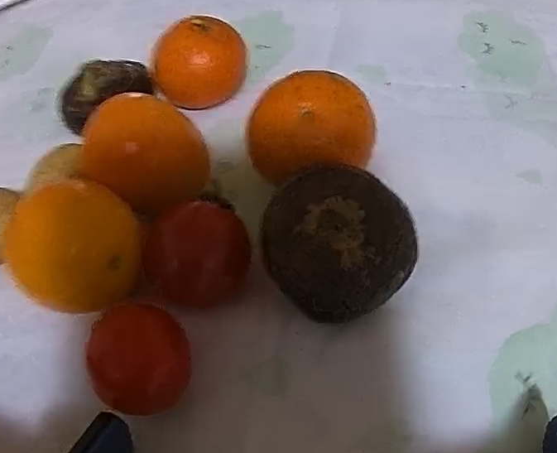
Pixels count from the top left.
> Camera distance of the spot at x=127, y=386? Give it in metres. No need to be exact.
0.11
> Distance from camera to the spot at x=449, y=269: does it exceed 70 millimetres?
Yes
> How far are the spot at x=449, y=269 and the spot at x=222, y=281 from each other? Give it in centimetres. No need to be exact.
6
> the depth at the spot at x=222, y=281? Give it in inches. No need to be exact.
5
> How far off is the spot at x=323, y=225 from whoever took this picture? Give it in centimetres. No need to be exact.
12
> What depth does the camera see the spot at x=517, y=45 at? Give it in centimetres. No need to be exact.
22
